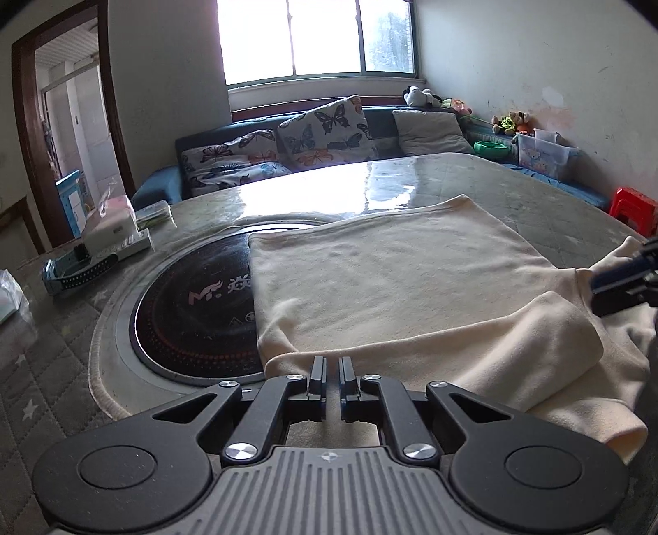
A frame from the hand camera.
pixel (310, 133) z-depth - 184cm
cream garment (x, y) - (395, 288)
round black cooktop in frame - true
